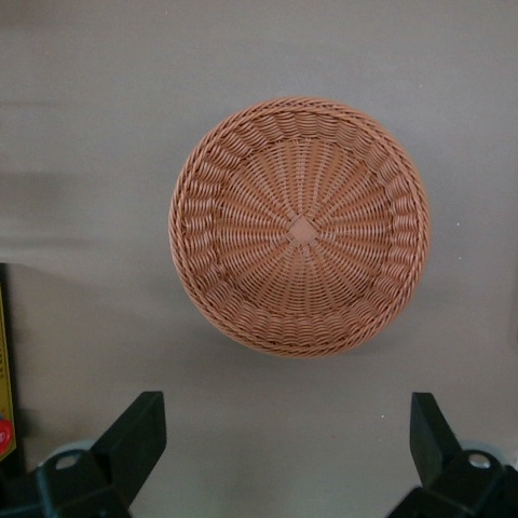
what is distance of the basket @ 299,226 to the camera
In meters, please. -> 0.513
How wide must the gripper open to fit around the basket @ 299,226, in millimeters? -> 291
